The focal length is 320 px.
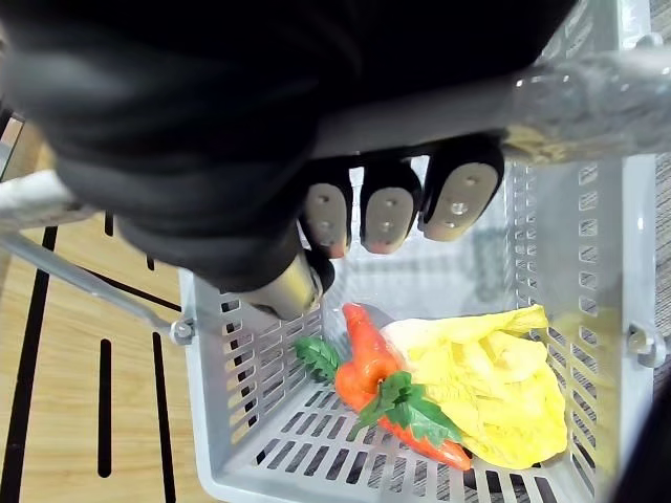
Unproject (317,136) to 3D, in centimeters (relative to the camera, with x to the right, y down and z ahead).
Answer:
(-0.2, -2.7, 6.6)

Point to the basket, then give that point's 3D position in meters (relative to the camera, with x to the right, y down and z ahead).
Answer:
(242,367), at (-0.068, 0.083, 0.253)

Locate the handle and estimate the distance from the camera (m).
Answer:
(587, 88), 0.059 m

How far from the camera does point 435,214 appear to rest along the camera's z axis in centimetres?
9.3

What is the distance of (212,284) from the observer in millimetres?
78

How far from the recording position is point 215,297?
0.224 metres

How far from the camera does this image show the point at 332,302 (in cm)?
37.2

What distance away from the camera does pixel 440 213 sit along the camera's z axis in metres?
0.092

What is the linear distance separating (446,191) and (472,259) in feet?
0.863

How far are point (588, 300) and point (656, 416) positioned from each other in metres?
0.059

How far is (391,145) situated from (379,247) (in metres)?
0.043

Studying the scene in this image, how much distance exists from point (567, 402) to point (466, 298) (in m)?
0.138

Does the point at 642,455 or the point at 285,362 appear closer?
the point at 642,455

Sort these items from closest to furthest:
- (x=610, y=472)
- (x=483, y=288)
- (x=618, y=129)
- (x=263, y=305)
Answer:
(x=618, y=129) < (x=263, y=305) < (x=610, y=472) < (x=483, y=288)

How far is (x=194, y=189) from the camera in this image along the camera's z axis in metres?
0.053

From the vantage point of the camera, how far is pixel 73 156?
5.0 cm

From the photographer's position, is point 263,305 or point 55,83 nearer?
point 55,83

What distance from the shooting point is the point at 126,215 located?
58mm

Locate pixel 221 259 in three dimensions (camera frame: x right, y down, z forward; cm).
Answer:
(-2.2, -0.1, 6.6)
